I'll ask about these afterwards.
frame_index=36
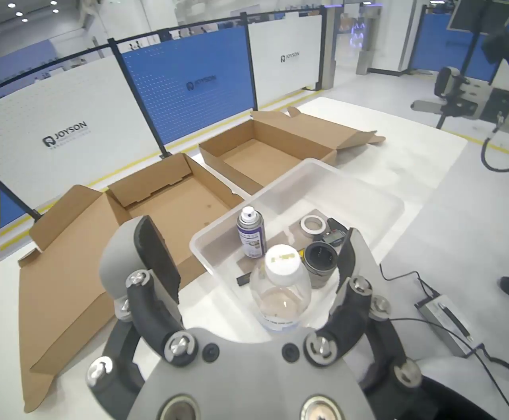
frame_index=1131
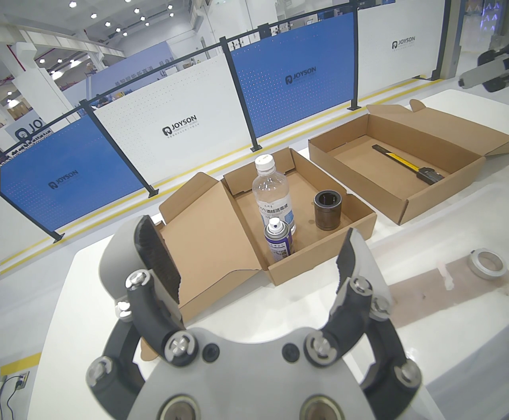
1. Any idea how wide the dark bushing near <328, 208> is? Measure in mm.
48
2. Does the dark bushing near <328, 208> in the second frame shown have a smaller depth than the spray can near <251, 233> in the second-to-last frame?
No
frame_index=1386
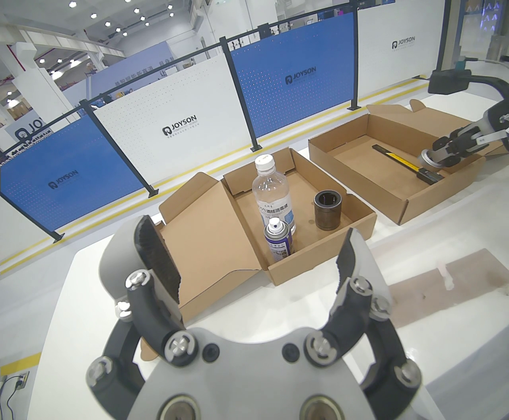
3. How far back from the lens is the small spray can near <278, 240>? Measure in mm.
306
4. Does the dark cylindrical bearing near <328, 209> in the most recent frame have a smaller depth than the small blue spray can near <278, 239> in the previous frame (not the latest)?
No
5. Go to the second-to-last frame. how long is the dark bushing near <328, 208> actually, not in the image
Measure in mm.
82
